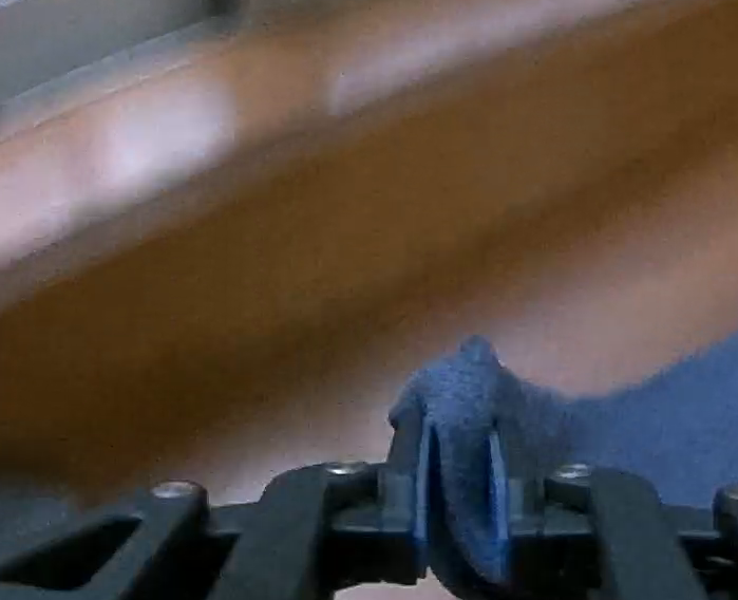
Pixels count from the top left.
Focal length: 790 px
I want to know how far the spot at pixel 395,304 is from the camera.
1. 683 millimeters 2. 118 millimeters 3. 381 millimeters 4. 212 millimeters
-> 3. 381 millimeters
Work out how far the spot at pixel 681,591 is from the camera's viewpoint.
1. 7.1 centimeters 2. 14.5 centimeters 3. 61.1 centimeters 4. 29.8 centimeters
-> 1. 7.1 centimeters
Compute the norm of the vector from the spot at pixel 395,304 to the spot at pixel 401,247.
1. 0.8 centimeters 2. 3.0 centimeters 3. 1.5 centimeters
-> 2. 3.0 centimeters
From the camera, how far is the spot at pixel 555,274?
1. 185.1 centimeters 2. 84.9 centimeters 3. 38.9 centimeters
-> 3. 38.9 centimeters
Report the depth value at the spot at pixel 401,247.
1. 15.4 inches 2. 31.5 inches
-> 1. 15.4 inches
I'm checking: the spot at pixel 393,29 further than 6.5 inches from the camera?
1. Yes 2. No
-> 1. Yes
